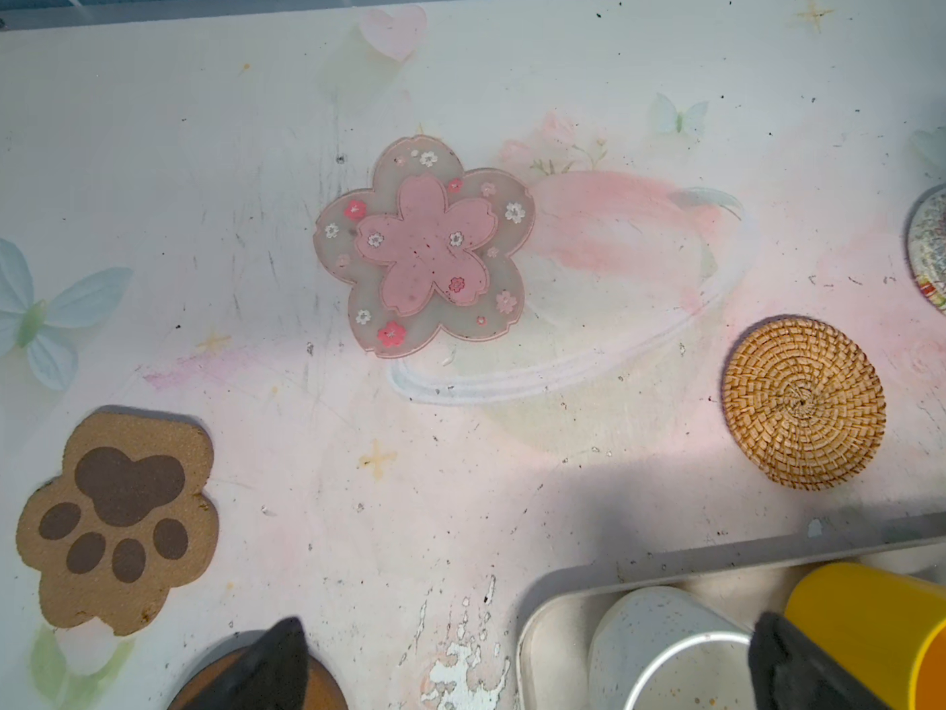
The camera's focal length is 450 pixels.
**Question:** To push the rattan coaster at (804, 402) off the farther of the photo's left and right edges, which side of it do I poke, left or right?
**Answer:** Right

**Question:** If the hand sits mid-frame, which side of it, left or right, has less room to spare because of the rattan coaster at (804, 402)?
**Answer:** Right

